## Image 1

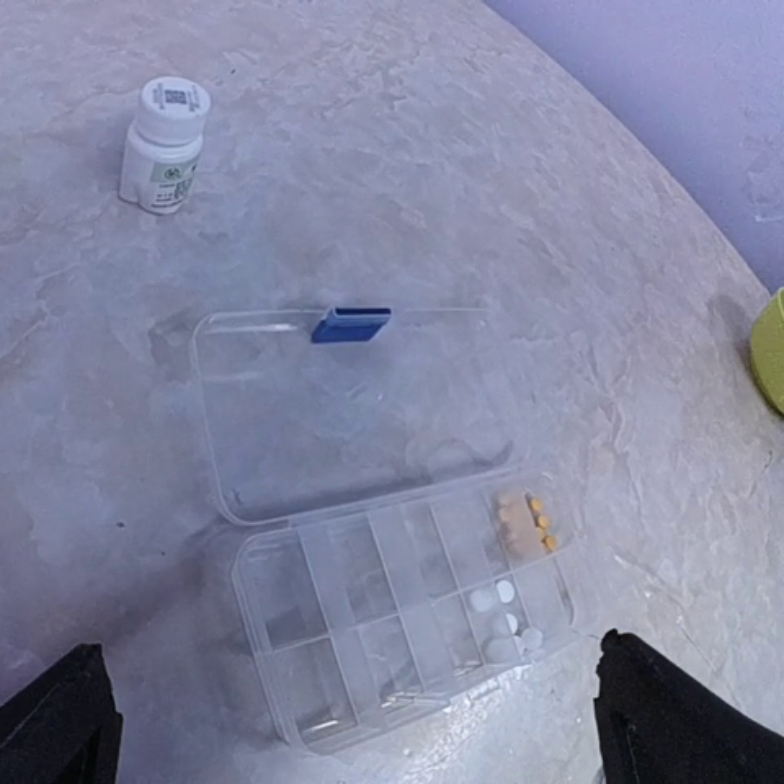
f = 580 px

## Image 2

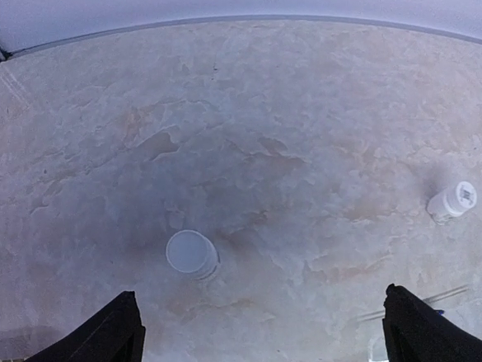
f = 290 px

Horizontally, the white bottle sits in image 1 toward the left.
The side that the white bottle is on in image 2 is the right.
